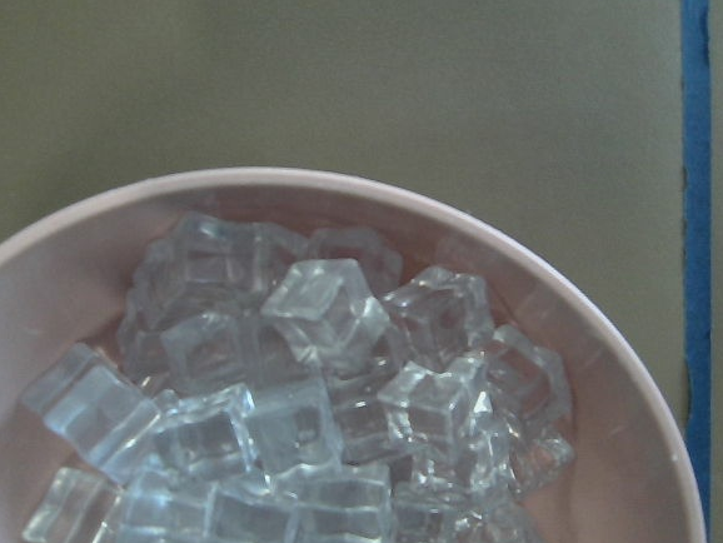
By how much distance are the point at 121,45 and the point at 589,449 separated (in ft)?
0.679

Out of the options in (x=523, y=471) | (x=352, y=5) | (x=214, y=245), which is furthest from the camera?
(x=352, y=5)

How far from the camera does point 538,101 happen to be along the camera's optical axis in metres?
0.210

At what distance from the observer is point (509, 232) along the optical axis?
0.217m

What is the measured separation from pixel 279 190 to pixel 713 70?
0.572 ft

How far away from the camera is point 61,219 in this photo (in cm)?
12.0

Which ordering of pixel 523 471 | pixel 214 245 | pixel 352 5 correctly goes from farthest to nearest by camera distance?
1. pixel 352 5
2. pixel 523 471
3. pixel 214 245

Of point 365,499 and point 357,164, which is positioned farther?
point 357,164

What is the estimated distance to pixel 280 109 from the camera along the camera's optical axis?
21.2cm

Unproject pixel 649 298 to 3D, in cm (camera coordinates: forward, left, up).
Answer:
(21.9, -10.9, -1.0)

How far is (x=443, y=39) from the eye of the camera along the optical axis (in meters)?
0.207

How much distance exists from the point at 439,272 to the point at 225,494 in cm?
8.8

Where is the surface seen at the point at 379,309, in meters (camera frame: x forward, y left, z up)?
(0.158, -0.005, -0.010)

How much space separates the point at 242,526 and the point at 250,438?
2.6 cm

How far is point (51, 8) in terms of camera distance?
20.8 centimetres

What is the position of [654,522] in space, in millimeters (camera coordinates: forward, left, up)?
(140, -71, -61)

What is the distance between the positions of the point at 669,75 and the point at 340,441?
0.562ft

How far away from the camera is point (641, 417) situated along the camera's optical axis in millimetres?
130

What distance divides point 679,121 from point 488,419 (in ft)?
0.432

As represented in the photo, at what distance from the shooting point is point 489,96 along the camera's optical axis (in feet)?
0.688

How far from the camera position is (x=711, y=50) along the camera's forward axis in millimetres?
206

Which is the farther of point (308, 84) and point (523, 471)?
point (308, 84)

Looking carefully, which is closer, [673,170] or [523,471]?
[523,471]
